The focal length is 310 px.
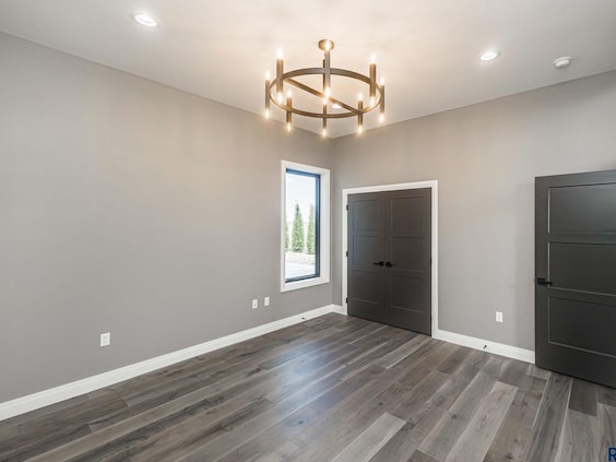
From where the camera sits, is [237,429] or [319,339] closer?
[237,429]

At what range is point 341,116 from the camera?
2.53 meters

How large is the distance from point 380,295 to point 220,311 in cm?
246

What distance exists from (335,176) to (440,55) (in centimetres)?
284

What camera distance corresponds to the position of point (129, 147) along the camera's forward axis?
3.19m

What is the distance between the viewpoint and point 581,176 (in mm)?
3154

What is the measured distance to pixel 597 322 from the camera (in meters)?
3.10

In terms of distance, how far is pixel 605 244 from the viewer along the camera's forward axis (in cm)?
305

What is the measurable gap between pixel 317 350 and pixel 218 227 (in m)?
1.96

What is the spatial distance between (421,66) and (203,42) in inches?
80.2

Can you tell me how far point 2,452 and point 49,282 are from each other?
1.23 meters

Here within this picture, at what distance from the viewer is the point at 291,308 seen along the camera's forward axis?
4859mm

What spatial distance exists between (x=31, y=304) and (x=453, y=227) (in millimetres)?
4598

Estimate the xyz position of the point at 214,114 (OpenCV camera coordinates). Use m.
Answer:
(-1.16, -1.45, 3.89)

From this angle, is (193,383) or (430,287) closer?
(193,383)

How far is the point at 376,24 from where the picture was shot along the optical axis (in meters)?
2.44

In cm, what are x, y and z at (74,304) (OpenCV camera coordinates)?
(-213, 67, 285)

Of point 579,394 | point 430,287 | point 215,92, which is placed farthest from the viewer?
point 430,287

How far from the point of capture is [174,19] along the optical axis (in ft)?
7.85

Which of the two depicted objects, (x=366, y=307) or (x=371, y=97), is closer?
(x=371, y=97)

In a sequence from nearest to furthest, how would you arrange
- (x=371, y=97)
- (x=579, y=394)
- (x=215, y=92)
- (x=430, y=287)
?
(x=371, y=97) → (x=579, y=394) → (x=215, y=92) → (x=430, y=287)

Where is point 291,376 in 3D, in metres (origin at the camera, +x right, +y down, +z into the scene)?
(-0.17, 1.49, 3.22)

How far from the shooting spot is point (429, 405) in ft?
8.90
